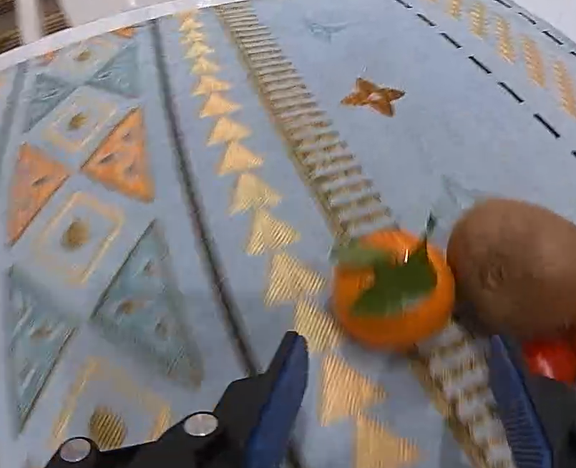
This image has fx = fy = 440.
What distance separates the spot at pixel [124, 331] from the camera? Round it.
roughly 7 in
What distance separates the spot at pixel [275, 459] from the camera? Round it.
roughly 3 in
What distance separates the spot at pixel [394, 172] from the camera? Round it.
roughly 9 in
